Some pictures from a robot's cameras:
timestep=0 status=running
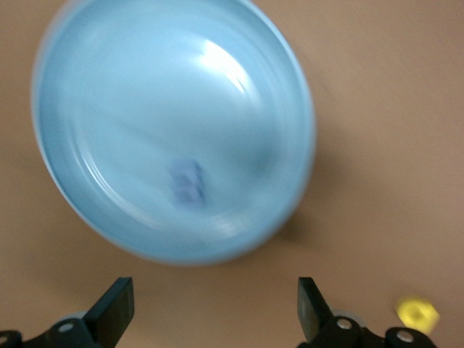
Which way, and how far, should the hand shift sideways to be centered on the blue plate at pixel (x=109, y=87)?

8.1 centimeters left, more or less.

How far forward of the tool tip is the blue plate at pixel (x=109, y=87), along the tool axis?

Around 5.2 centimeters to go.

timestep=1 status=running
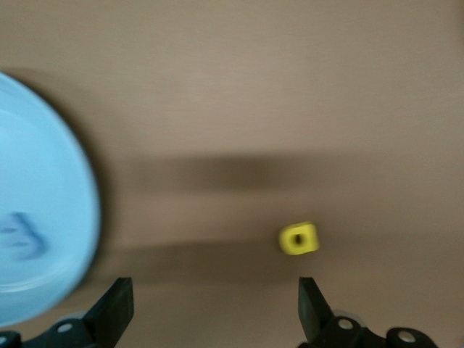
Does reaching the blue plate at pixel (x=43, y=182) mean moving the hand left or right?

Left, no doubt.

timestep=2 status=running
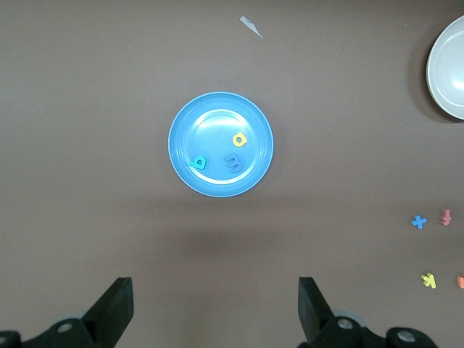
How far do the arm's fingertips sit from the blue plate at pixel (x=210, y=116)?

Distance is 41.6 centimeters.

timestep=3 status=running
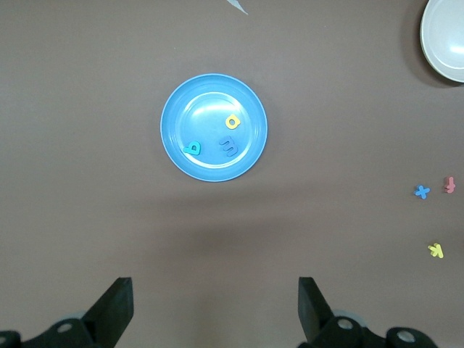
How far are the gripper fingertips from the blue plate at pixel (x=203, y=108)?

It's 41.7 centimeters.

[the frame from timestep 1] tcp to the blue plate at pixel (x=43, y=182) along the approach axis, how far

Still 5.5 centimeters.

